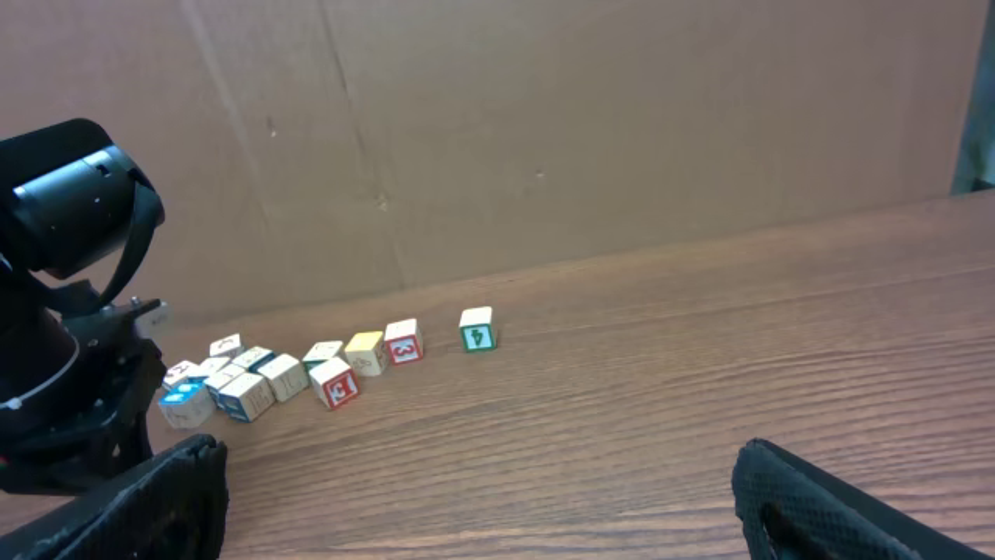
Prompt: Report fingertip-to-green-faced cube at (x=478, y=336) range. (Unit: cm)
Response: About 38.2 cm straight-line.

